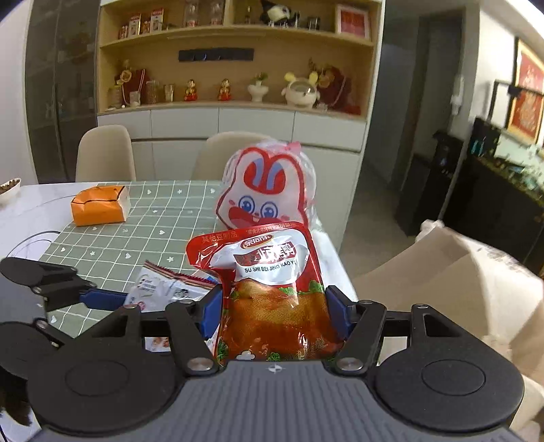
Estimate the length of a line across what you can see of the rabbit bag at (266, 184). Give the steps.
Actual span: about 19.6 cm
Edges: (223, 183), (316, 186)
Span in the image = sqrt((316 - 223)^2 + (186 - 183)^2) = 93 px
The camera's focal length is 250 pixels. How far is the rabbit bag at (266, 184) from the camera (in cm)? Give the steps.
Distance = focal length * actual span / span in the image = 250 * 19.6 / 93 = 52.7 cm
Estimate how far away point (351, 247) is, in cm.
188.5
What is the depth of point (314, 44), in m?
1.251
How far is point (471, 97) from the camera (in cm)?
137.9
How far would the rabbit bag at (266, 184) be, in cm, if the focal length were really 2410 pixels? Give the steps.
Distance = focal length * actual span / span in the image = 2410 * 19.6 / 93 = 507.9 cm
